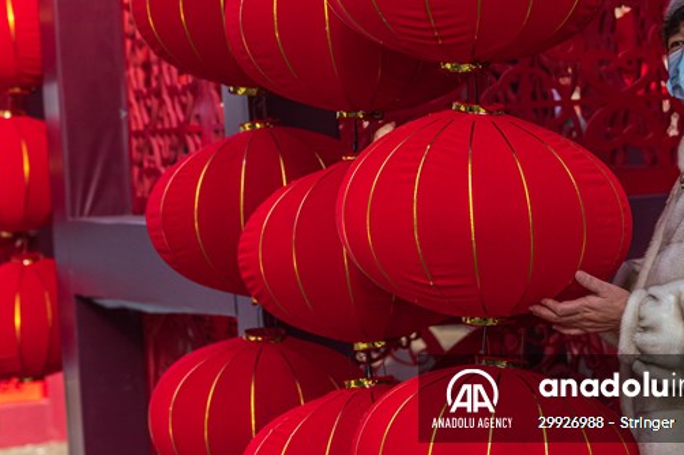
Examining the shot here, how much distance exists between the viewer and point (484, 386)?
3.67m

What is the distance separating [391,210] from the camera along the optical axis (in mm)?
3472

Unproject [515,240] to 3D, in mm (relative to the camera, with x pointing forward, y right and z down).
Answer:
(3431, 326, 24)

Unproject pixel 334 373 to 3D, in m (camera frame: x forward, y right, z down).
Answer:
(4.39, -0.02, 0.35)

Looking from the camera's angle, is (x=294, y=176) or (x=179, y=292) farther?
(x=179, y=292)

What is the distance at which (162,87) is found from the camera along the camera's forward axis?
568 centimetres

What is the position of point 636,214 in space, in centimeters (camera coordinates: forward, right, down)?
(490, 79, -3)

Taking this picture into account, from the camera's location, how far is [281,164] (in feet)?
14.3

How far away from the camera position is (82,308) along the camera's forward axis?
234 inches

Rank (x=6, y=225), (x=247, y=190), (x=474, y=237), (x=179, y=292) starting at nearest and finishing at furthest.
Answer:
(x=474, y=237) → (x=247, y=190) → (x=179, y=292) → (x=6, y=225)

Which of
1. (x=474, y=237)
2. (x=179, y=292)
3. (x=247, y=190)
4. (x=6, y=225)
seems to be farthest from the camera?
(x=6, y=225)

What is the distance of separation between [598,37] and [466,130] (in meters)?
1.61

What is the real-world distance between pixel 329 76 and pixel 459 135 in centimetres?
55

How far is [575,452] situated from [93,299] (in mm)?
2638

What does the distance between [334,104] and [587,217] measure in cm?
80

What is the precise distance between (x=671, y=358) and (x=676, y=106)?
78.0 inches

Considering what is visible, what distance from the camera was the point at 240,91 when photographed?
14.9 feet

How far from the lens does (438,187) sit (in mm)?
3446

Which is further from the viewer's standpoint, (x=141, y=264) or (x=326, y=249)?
(x=141, y=264)

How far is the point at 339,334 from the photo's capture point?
4.00m

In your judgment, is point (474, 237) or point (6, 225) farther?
point (6, 225)

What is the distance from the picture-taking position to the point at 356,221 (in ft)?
11.6

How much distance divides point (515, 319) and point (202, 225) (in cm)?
79
